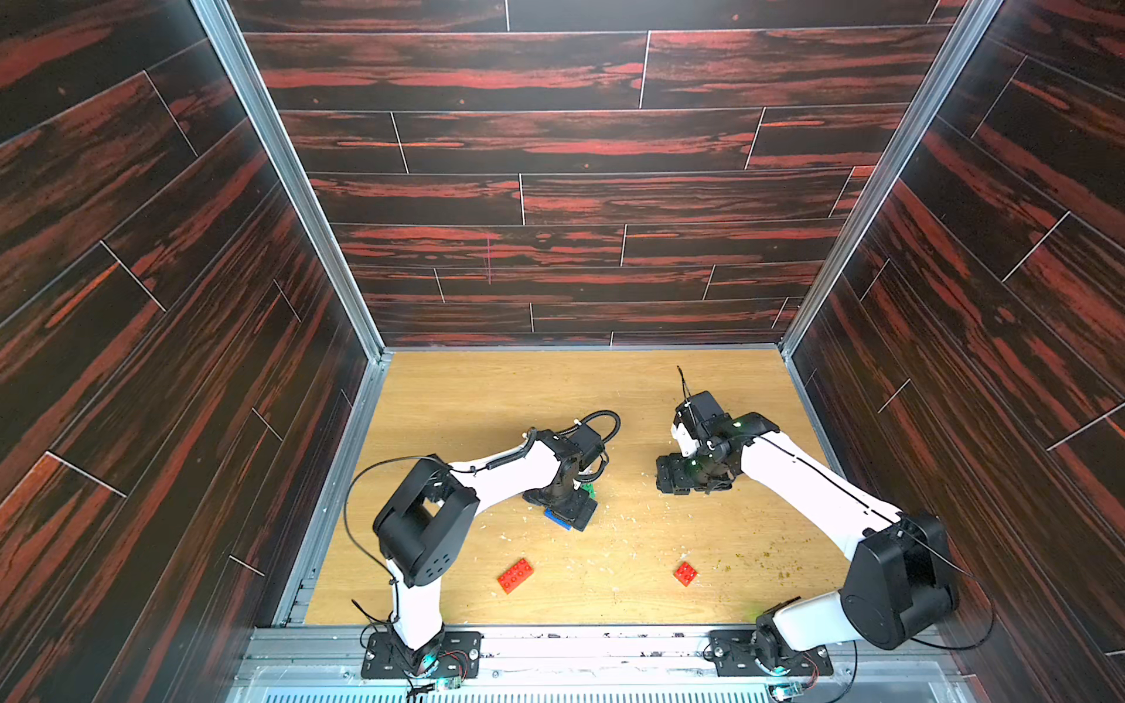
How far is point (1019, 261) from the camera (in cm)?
62.0
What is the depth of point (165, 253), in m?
0.604
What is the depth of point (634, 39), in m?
0.694
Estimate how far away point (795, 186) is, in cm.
89.3
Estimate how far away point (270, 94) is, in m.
0.772
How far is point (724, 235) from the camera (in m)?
0.976
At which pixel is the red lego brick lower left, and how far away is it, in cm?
(518, 574), 82.9 cm
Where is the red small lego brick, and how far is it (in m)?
(686, 574), 0.826 m
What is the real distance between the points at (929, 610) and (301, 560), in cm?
104.3
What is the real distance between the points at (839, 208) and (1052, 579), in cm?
74.5
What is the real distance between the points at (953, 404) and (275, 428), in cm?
122.3
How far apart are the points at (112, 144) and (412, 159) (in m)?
0.435
